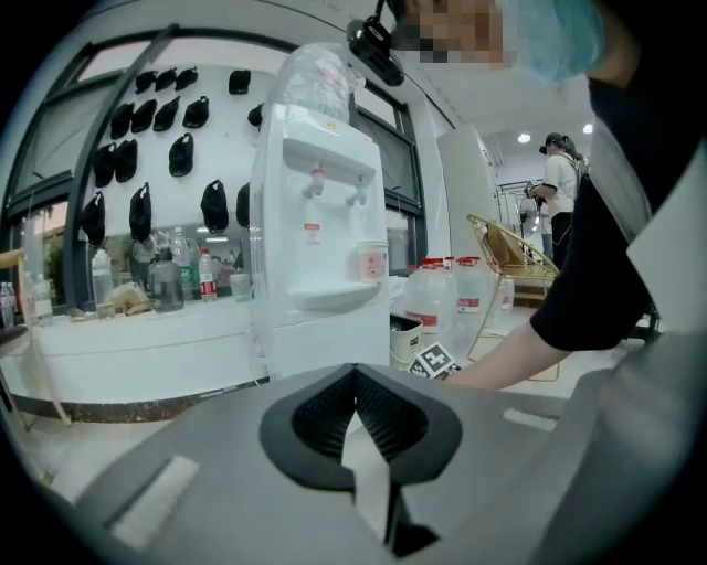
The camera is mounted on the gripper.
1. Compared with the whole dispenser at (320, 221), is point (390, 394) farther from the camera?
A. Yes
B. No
B
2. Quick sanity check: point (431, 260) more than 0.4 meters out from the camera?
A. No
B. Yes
B
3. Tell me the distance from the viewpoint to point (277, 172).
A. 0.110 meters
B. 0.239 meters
B
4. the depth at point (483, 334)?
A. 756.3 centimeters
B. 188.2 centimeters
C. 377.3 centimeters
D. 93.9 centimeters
D
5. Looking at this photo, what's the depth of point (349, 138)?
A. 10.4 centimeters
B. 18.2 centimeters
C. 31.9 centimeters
C
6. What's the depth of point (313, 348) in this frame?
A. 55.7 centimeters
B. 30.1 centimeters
B
